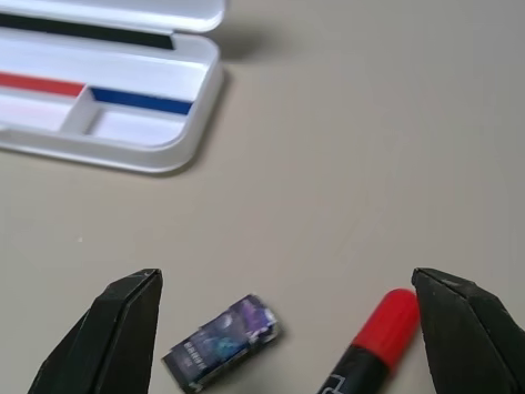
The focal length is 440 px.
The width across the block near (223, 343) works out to 1.7 centimetres.
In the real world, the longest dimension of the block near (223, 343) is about 4.2 centimetres.
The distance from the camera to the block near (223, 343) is 15.5 centimetres.
